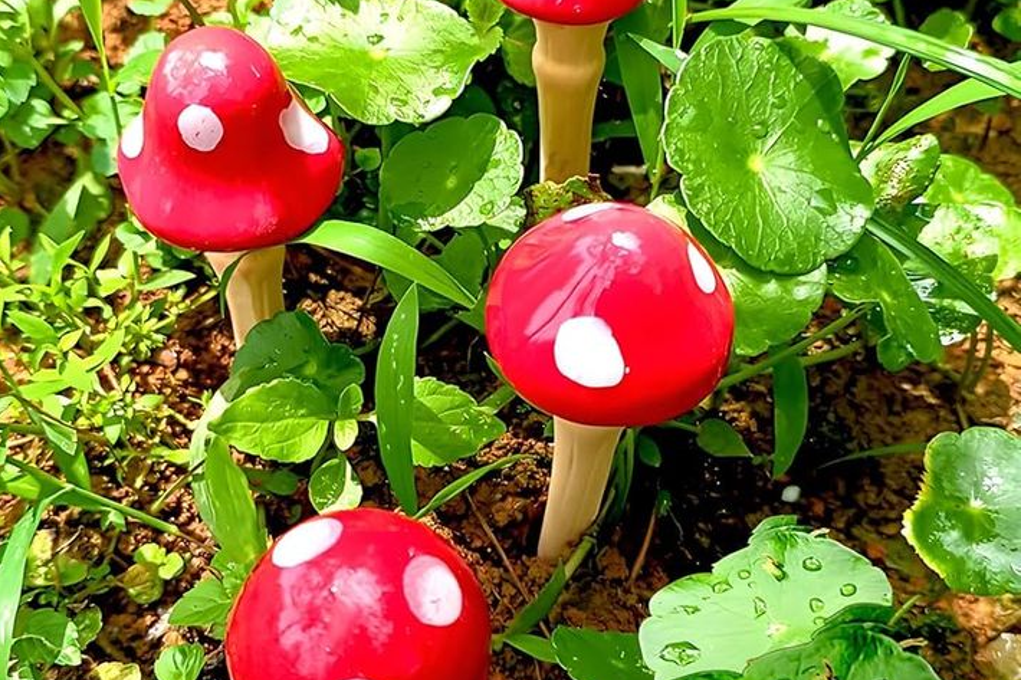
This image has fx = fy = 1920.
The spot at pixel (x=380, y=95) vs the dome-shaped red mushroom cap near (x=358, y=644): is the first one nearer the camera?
nope
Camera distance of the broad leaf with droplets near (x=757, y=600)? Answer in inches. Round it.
16 in or so.
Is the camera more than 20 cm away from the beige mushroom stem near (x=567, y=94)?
yep
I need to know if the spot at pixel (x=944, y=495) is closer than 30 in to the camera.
yep
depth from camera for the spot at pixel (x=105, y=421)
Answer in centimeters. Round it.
Roughly 50 cm.
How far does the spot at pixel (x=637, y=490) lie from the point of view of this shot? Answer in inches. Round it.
20 in.
